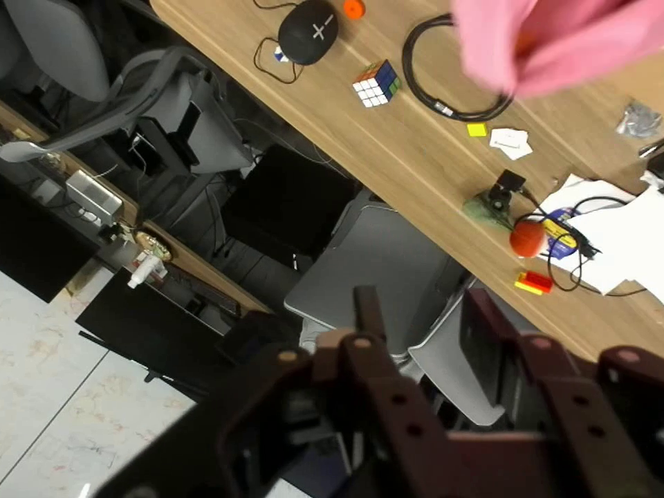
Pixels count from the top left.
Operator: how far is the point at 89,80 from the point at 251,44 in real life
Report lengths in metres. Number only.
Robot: 1.3
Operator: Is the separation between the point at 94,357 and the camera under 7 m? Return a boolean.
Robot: True
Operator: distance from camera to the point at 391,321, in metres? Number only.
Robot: 1.6
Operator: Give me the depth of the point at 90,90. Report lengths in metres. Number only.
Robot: 2.1
